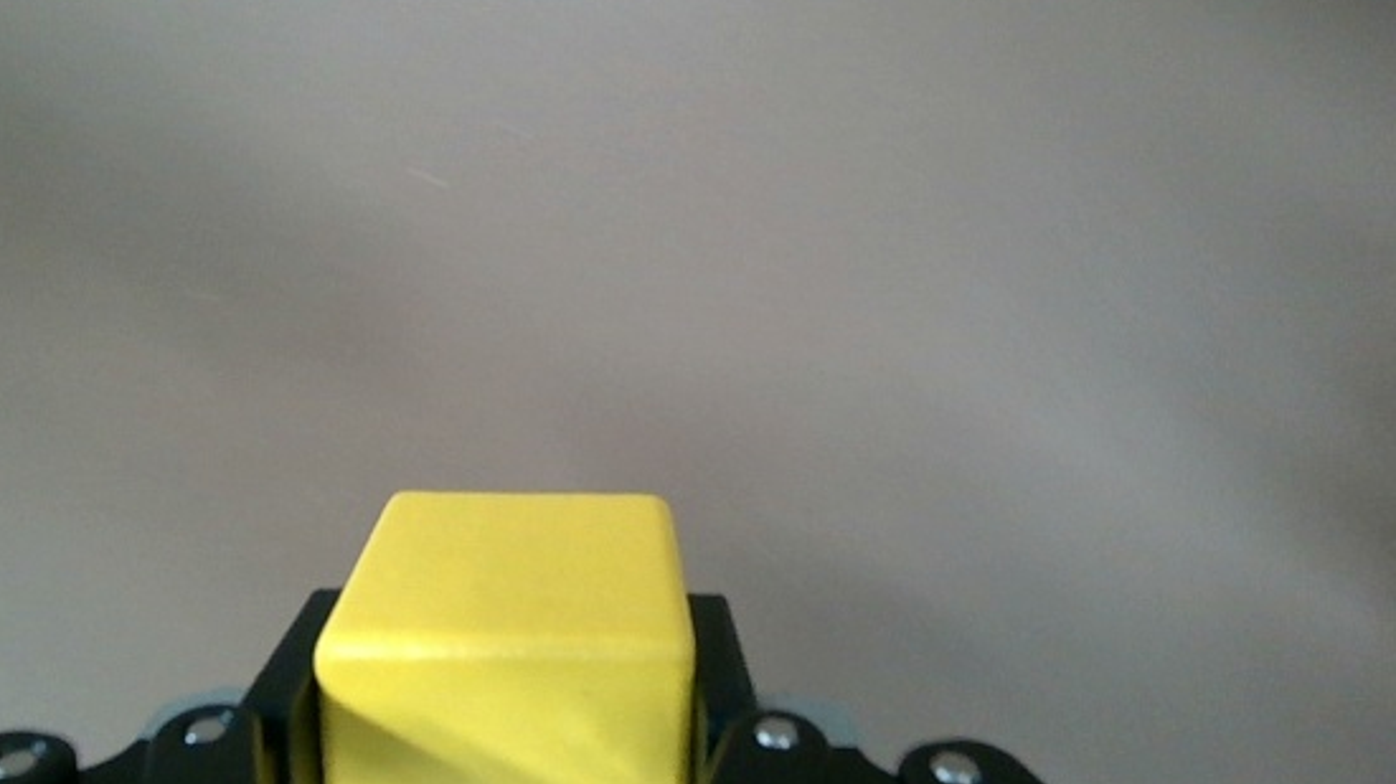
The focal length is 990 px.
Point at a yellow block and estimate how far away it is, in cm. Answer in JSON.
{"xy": [508, 655], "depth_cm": 12.6}
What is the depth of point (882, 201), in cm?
33.0
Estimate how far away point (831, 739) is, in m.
0.12
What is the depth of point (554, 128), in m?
0.34
